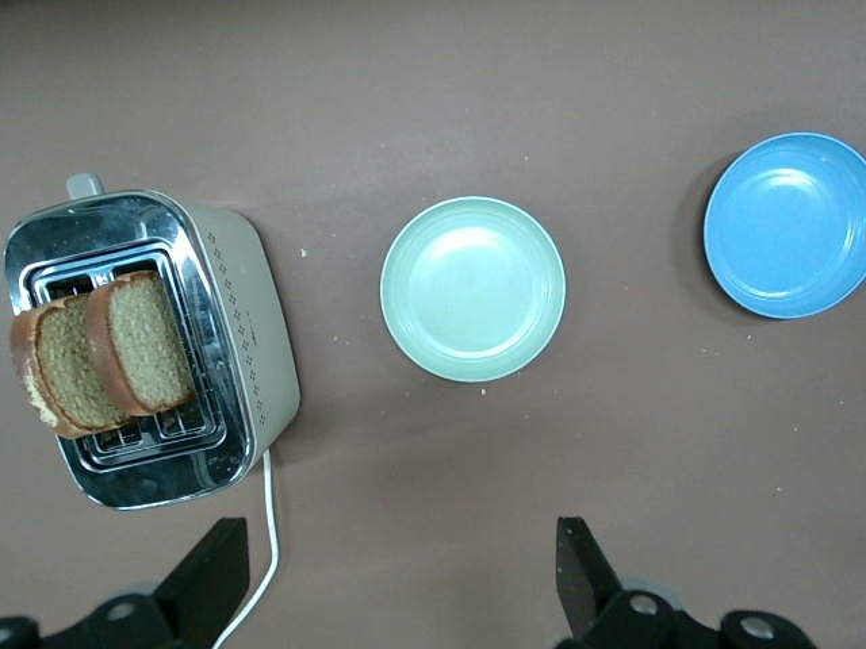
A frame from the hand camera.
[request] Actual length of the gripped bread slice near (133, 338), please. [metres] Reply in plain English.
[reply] The estimated length of the gripped bread slice near (133, 338) is 0.100 m.
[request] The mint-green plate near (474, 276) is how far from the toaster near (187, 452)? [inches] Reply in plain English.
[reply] From the toaster near (187, 452) to the mint-green plate near (474, 276) it is 13.0 in.
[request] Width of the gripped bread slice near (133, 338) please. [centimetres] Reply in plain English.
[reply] In reality, the gripped bread slice near (133, 338) is 6.9 cm wide.
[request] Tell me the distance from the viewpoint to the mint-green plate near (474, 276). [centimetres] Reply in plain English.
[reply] The mint-green plate near (474, 276) sits 57.8 cm from the camera.
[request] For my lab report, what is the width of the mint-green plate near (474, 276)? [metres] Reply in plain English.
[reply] The real-world width of the mint-green plate near (474, 276) is close to 0.199 m.
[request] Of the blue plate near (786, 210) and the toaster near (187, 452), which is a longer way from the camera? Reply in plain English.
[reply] As for the blue plate near (786, 210) and the toaster near (187, 452), the farther away is the blue plate.
